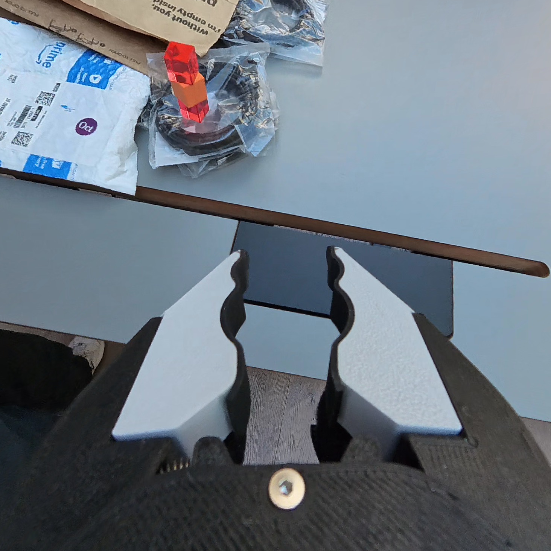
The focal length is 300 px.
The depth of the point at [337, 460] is 12.0 inches.
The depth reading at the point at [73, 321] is 12.5 inches.
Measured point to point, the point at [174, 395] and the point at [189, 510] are 1.0 inches apart.
